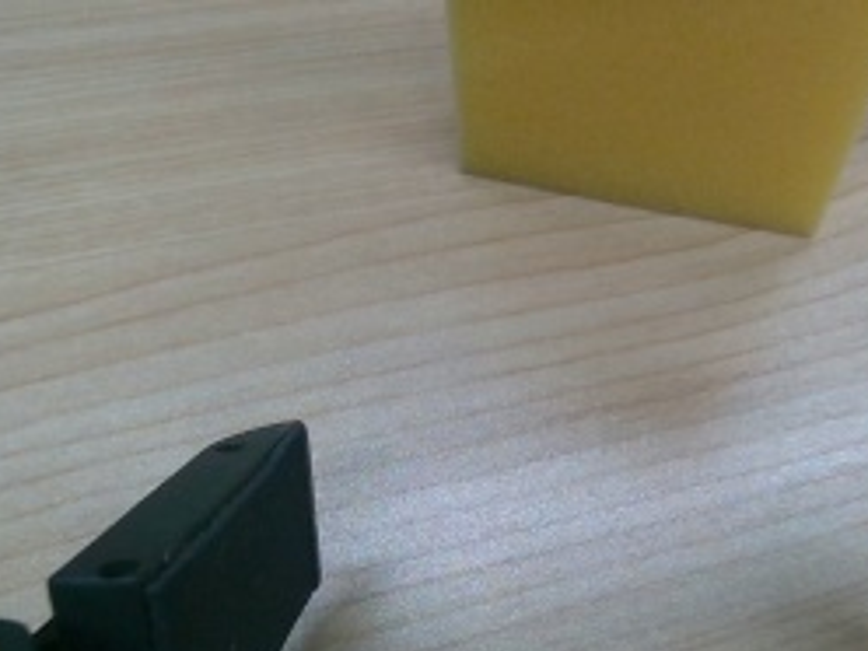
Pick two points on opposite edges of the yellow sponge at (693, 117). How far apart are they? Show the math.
Actual size ~ 6.7 cm
Opposite edges: (463, 117), (862, 117)
Size in pixels = 862 - 463 = 399 px
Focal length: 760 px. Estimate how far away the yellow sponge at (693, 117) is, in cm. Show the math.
Distance from the camera = focal length * actual size / size in pixels = 760 * 6.7 / 399 = 12.8 cm
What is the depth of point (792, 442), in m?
0.120
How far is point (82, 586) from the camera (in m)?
0.060
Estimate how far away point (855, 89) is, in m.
0.115
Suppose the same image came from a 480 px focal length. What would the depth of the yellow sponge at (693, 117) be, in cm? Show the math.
Distance from the camera = focal length * actual size / size in pixels = 480 * 6.7 / 399 = 8.1 cm
